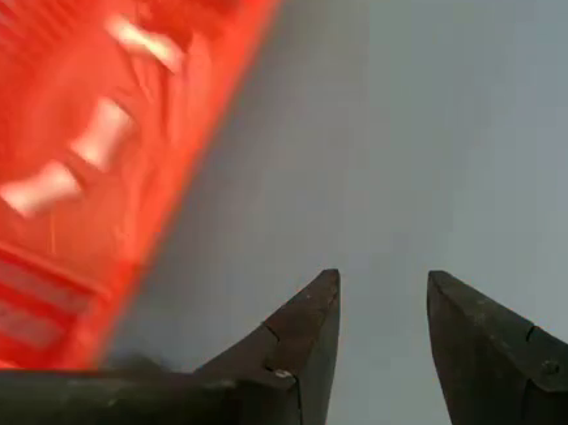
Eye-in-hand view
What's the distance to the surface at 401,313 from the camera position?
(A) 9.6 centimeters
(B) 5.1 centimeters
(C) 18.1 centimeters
C
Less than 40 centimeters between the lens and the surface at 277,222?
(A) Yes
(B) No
A
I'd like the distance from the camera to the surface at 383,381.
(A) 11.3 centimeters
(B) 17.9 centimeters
B
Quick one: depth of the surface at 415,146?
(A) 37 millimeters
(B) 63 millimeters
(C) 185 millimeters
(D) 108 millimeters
C
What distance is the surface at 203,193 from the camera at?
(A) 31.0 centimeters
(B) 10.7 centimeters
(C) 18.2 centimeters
C
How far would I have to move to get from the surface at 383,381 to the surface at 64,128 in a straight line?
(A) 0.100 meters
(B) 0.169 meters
B
